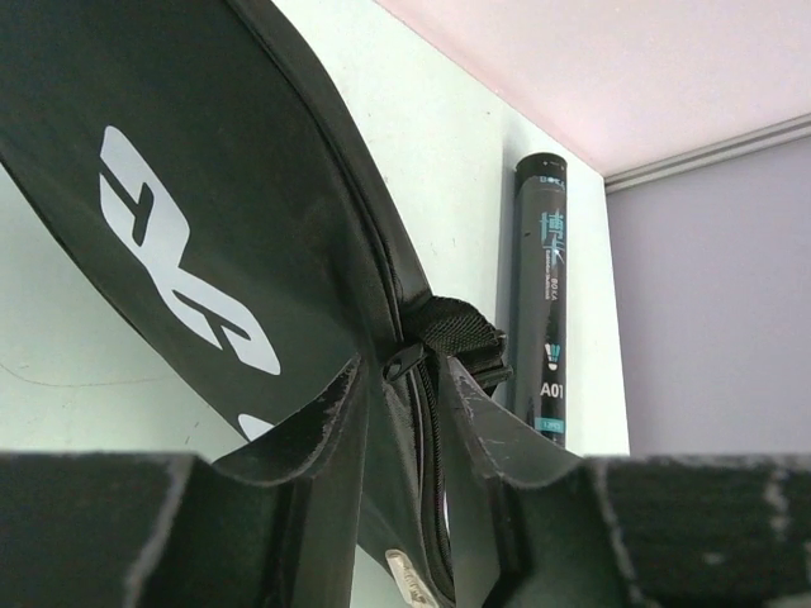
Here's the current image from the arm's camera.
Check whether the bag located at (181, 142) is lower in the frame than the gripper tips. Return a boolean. False.
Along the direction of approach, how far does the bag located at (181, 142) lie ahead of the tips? Around 42 millimeters.
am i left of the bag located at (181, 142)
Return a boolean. False
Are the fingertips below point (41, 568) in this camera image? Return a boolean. False.
